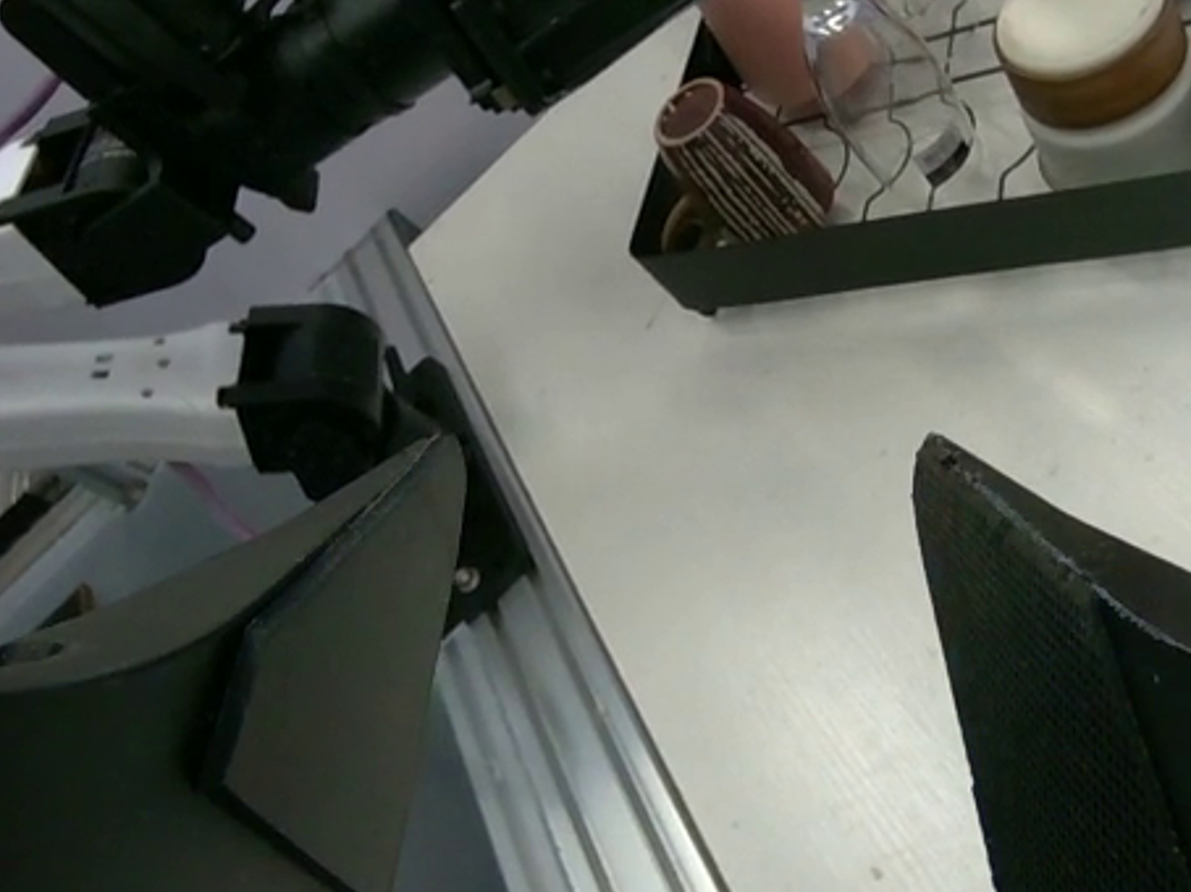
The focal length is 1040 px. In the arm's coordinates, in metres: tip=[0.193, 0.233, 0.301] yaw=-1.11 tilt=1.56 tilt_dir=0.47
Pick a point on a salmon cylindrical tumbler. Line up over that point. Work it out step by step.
Salmon cylindrical tumbler: at (751, 11)
Spot straight below the gripper: (1160, 826)
Offset right in the image ≈ -0.080 m
Offset up in the image ≈ 0.392 m
Image right, in the arm's axes = (cos(yaw), sin(yaw)) = (cos(-1.11), sin(-1.11)) = (0.445, -0.896)
Image up, in the arm's axes = (-sin(yaw), cos(yaw)) = (0.896, 0.445)
Move = offset right · image right + offset up · image up = -0.080 · (0.445, -0.896) + 0.392 · (0.896, 0.445) = (0.316, 0.246) m
New position = tip + move = (0.193, 0.233) + (0.316, 0.246) = (0.509, 0.479) m
Distance to move = √(0.316² + 0.246²) = 0.400 m
Already lined up (within 0.02 m)? 0.400 ≥ 0.02, so no
